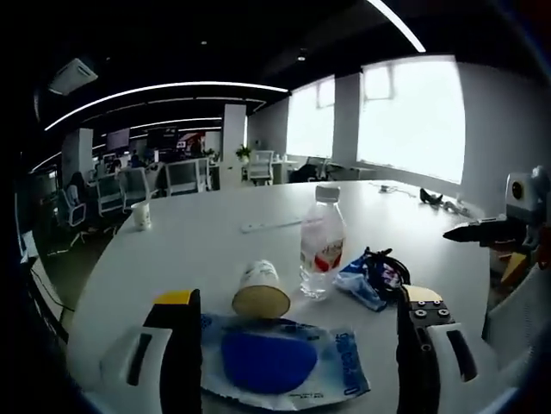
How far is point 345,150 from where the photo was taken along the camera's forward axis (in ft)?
9.727

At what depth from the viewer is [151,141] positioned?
7.189 ft

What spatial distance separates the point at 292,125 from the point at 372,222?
4.240 m

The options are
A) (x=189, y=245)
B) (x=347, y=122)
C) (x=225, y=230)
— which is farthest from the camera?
(x=347, y=122)

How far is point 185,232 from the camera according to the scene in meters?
0.457

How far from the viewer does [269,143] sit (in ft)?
16.644

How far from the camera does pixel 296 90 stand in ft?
12.718

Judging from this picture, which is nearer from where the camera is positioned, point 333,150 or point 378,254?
point 378,254

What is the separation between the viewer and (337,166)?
2771 mm

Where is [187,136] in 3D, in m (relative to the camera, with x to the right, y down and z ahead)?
(-3.409, -2.444, 4.765)

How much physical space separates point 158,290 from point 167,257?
0.113m

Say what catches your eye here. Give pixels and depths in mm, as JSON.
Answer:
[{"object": "bottle", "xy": [321, 243], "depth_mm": 228}, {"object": "blue pouch", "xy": [275, 360], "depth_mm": 152}]

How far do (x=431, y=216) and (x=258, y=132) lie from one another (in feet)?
19.114

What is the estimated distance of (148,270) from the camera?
27.8cm

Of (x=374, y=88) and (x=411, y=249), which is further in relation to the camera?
(x=374, y=88)

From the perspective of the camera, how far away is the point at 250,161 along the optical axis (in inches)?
122.05

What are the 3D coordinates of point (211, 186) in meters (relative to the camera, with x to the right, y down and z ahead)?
(-1.394, -0.447, 2.856)

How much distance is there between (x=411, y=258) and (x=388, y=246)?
0.247 feet
